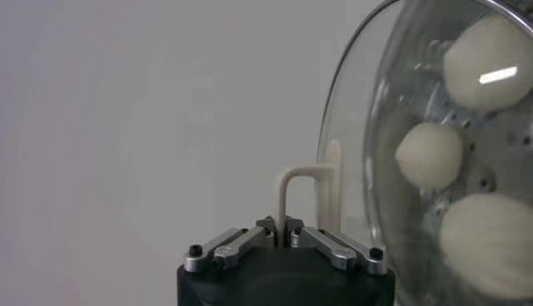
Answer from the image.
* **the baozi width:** 66 mm.
